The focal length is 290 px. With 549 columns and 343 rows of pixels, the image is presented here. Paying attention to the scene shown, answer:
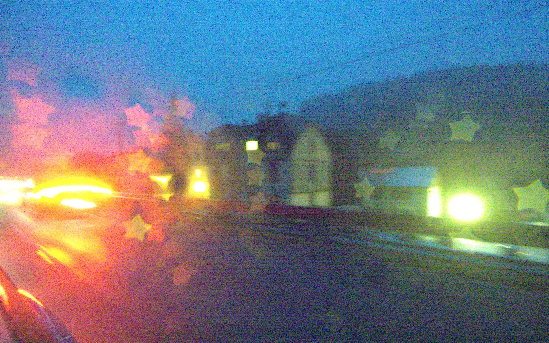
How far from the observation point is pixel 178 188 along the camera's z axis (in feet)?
122

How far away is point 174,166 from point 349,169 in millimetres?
21632

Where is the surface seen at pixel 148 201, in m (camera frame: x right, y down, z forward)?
(-4.94, 1.21, 11.58)

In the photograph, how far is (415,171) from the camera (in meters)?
42.8

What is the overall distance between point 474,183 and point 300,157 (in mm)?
57073

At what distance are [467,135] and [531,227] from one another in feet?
259

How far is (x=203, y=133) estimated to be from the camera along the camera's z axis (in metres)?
2.76

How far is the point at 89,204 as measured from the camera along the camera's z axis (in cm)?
795

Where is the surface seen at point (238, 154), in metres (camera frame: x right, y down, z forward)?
(-3.68, -1.85, 33.25)

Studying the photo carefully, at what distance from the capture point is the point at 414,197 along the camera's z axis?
3978 cm

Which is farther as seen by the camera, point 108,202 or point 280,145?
point 280,145

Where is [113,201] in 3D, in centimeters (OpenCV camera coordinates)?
(-461, 88, 838)

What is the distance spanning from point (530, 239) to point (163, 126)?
37.8m

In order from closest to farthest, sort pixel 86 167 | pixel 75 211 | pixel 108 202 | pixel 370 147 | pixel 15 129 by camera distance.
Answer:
pixel 15 129 < pixel 75 211 < pixel 108 202 < pixel 370 147 < pixel 86 167

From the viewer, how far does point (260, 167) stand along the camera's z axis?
30.4 m

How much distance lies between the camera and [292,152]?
27.8 metres

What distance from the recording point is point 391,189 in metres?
41.7

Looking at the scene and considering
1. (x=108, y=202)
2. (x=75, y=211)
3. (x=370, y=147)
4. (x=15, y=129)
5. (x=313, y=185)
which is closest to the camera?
(x=15, y=129)

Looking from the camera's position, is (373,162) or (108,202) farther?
(373,162)

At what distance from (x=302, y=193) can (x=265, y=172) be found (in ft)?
14.4

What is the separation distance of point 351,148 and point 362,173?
3.24m

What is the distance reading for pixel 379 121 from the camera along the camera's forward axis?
35512 millimetres

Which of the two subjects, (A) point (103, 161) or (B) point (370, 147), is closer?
(B) point (370, 147)
